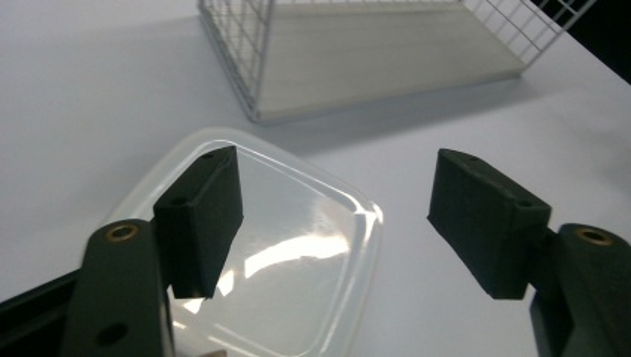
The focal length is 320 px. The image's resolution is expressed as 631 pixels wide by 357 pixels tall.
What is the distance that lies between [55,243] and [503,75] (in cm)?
49.4

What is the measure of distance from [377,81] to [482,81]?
0.17m

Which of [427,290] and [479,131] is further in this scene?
[479,131]

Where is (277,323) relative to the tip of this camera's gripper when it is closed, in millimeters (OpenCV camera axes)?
(-28, 93, 90)

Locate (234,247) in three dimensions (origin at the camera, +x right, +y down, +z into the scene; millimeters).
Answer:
(-54, 46, 216)

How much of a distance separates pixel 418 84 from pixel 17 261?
35.9cm

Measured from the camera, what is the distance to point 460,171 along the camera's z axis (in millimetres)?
93

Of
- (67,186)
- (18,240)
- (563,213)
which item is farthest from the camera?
(563,213)

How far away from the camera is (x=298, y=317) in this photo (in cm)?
20.3

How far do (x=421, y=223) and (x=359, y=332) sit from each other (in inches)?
4.13

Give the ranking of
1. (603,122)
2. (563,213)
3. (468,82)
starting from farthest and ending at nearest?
(603,122) → (468,82) → (563,213)

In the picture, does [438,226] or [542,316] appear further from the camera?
[438,226]

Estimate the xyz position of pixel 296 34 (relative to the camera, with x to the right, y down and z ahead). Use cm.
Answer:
(-2.0, -15.1, 33.8)

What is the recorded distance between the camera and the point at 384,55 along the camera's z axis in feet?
1.18

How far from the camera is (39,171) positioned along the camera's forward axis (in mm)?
210

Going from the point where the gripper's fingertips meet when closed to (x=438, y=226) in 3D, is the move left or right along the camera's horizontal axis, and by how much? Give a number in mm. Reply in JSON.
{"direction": "right", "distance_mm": 36}

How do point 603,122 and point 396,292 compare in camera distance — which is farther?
point 603,122

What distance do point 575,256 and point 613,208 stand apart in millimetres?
394

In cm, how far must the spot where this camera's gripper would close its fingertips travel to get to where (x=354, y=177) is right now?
16.9

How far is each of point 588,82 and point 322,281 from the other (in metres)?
0.54

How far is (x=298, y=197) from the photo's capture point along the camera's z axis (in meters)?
0.25

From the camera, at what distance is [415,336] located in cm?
21.5

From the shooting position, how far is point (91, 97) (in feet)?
0.82

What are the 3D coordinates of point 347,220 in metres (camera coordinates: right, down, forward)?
(0.024, 0.032, 0.249)

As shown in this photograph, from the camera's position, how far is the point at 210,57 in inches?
12.17

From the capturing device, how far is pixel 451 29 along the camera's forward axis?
0.44 m

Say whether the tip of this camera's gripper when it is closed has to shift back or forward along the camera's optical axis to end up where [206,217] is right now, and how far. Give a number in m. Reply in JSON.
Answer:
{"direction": "back", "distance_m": 0.027}
